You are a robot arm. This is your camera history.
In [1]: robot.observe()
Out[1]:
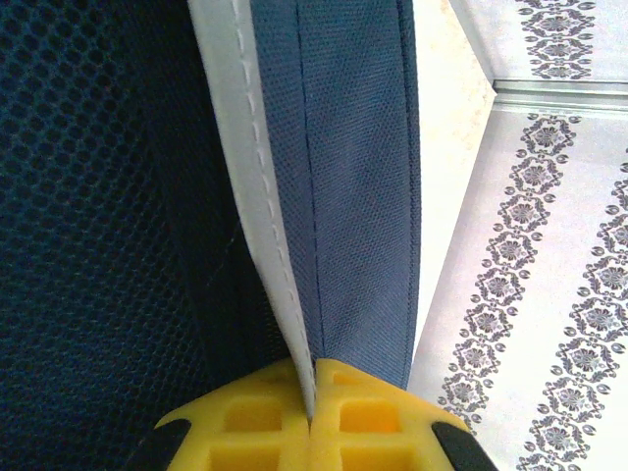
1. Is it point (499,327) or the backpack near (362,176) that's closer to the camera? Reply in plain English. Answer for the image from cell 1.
Pretty sure it's the backpack near (362,176).
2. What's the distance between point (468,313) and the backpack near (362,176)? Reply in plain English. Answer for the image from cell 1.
It comes to 58.7 cm.
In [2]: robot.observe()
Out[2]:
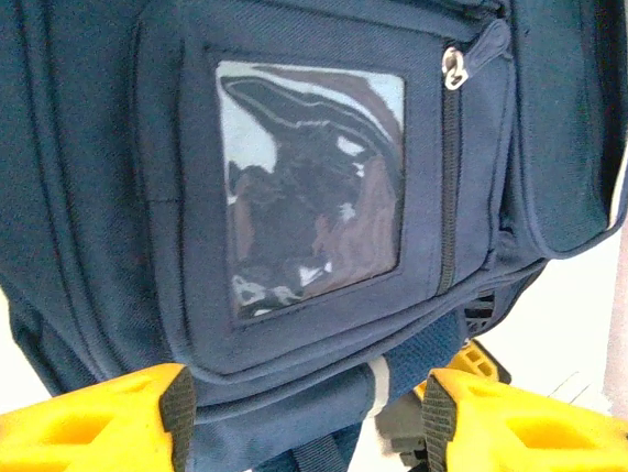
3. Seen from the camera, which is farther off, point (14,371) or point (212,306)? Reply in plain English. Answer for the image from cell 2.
Point (14,371) sits farther back.
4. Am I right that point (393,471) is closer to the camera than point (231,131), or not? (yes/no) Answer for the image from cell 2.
no
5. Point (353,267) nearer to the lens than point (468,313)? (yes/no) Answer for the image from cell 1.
yes
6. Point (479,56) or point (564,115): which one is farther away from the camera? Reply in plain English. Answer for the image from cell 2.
point (564,115)
